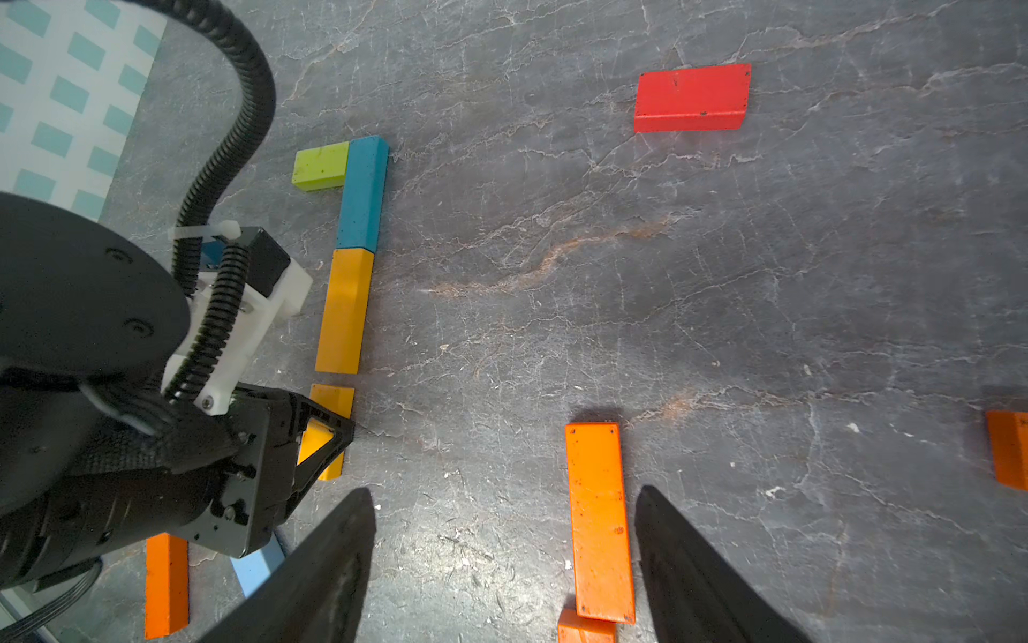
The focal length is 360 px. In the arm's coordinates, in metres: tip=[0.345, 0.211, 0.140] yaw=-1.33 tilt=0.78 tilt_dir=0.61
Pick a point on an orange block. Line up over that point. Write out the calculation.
Orange block: pixel (597, 517)
Where the gripper would land: (575, 461)
Offset right in the image: about 0.010 m
Offset up in the image: about -0.025 m
Image right, in the arm's axes = (cos(yaw), sin(yaw)) = (cos(-1.33), sin(-1.33)) = (0.238, -0.971)
Image up, in the arm's axes = (-sin(yaw), cos(yaw)) = (0.971, 0.238)
Move = offset right * image right + offset up * image up = 0.010 * (0.238, -0.971) + (-0.025) * (0.971, 0.238) = (-0.022, -0.016) m
Target = tip + move = (0.345, 0.211) + (-0.022, -0.016) = (0.323, 0.195) m
Length of the move = sqrt((-0.022)^2 + (-0.016)^2) = 0.027 m
Lined up to begin with (within 0.02 m)? 0.027 >= 0.02, so no
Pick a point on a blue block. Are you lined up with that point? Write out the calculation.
Blue block: pixel (363, 192)
Where the gripper would land: (575, 461)
Offset right in the image: about -0.161 m
Offset up in the image: about 0.183 m
Image right, in the arm's axes = (cos(yaw), sin(yaw)) = (cos(-1.33), sin(-1.33)) = (0.238, -0.971)
Image up, in the arm's axes = (-sin(yaw), cos(yaw)) = (0.971, 0.238)
Move = offset right * image right + offset up * image up = -0.161 * (0.238, -0.971) + 0.183 * (0.971, 0.238) = (0.139, 0.200) m
Target = tip + move = (0.345, 0.211) + (0.139, 0.200) = (0.484, 0.411) m
Length of the move = sqrt(0.139^2 + 0.200^2) = 0.244 m
Lined up (within 0.02 m)? 0.244 >= 0.02, so no
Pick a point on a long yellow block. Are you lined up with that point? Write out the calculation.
Long yellow block: pixel (344, 308)
Where the gripper would land: (575, 461)
Offset right in the image: about -0.172 m
Offset up in the image: about 0.095 m
Image right, in the arm's axes = (cos(yaw), sin(yaw)) = (cos(-1.33), sin(-1.33)) = (0.238, -0.971)
Image up, in the arm's axes = (-sin(yaw), cos(yaw)) = (0.971, 0.238)
Move = offset right * image right + offset up * image up = -0.172 * (0.238, -0.971) + 0.095 * (0.971, 0.238) = (0.051, 0.190) m
Target = tip + move = (0.345, 0.211) + (0.051, 0.190) = (0.396, 0.401) m
Length of the move = sqrt(0.051^2 + 0.190^2) = 0.197 m
Lined up (within 0.02 m)? 0.197 >= 0.02, so no
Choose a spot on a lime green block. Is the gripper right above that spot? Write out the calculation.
Lime green block: pixel (322, 165)
Where the gripper would land: (575, 461)
Offset right in the image: about -0.208 m
Offset up in the image: about 0.216 m
Image right, in the arm's axes = (cos(yaw), sin(yaw)) = (cos(-1.33), sin(-1.33)) = (0.238, -0.971)
Image up, in the arm's axes = (-sin(yaw), cos(yaw)) = (0.971, 0.238)
Move = offset right * image right + offset up * image up = -0.208 * (0.238, -0.971) + 0.216 * (0.971, 0.238) = (0.160, 0.253) m
Target = tip + move = (0.345, 0.211) + (0.160, 0.253) = (0.505, 0.464) m
Length of the move = sqrt(0.160^2 + 0.253^2) = 0.299 m
Lined up (within 0.02 m)? 0.299 >= 0.02, so no
